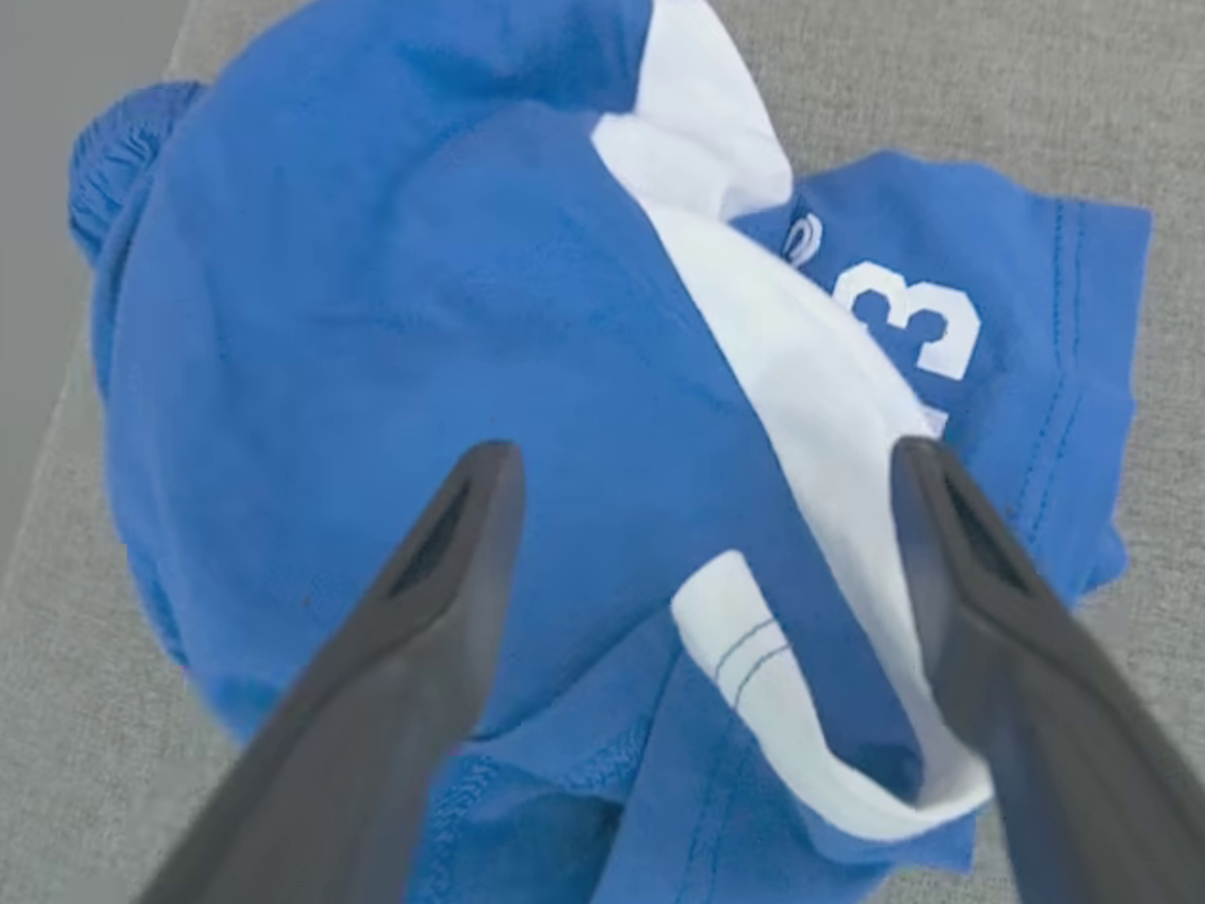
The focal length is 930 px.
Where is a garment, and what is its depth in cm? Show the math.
Pixel: (457, 235)
Endpoints: (171, 653), (1106, 206)
Size in the image = sqrt((1106 - 171)^2 + (653 - 206)^2) = 1036 px
True size: about 20.3 cm
Distance = focal length * true size / size in the image = 930 * 20.3 / 1036 = 18.2 cm
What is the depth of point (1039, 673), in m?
0.076
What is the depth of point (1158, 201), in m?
0.211
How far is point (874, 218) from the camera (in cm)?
19.2
